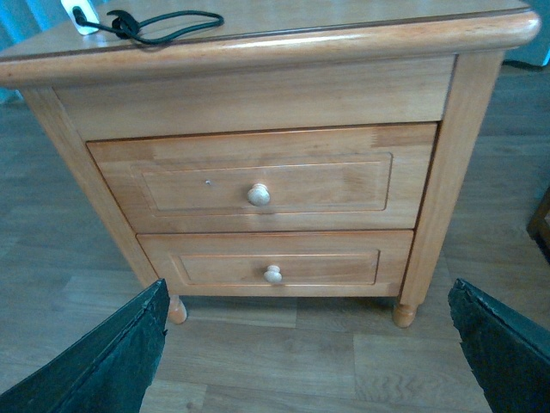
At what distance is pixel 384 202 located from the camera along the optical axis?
0.390 metres

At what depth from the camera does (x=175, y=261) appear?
0.502 meters

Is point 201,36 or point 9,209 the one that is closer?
point 201,36

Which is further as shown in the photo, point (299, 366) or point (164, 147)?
point (299, 366)

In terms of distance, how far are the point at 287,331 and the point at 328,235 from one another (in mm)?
261

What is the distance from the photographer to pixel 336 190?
0.383 metres

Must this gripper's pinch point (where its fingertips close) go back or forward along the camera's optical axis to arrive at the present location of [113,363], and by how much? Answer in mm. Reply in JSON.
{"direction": "back", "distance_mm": 33}

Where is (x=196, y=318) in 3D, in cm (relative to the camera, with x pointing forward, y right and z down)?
(65.4, -15.2, 20.7)

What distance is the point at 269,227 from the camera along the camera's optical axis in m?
0.435

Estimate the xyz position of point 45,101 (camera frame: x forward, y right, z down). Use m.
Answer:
(0.336, -0.228, -0.109)

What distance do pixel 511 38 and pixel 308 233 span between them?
277mm

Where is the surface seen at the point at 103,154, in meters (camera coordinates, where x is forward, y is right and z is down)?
(0.378, -0.191, -0.062)

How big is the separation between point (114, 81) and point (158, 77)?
1.68 inches

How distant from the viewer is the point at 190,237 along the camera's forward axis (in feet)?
1.517

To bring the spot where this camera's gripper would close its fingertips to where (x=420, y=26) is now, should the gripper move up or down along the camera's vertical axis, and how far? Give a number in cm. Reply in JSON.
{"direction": "up", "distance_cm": 16.5}

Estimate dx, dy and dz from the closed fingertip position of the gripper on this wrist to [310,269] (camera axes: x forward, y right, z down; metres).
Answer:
(0.388, 0.042, 0.062)

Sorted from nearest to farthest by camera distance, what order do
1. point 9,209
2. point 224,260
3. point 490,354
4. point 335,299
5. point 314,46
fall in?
point 490,354 → point 314,46 → point 224,260 → point 335,299 → point 9,209

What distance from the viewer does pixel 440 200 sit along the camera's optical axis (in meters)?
0.381

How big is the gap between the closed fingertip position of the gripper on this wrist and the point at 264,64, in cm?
23.9

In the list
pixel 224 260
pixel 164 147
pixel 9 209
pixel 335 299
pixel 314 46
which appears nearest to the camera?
pixel 314 46

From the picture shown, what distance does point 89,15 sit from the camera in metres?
0.327

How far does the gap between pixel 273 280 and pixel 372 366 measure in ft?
0.762

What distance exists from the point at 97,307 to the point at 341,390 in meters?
0.507

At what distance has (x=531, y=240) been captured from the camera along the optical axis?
0.688 m

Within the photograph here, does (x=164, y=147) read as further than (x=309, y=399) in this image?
No

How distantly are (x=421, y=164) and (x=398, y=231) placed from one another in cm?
10.1

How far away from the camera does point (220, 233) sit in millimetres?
454
